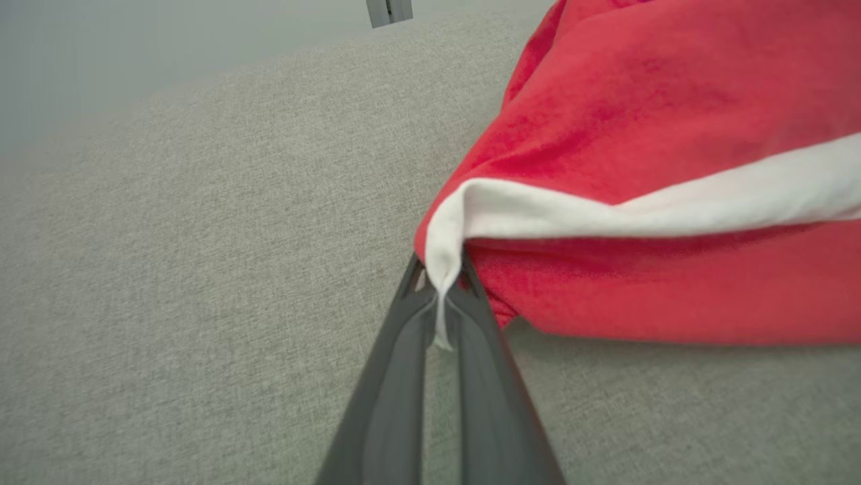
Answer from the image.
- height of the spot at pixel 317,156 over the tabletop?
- 0.0 centimetres
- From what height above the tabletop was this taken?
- 12.6 centimetres
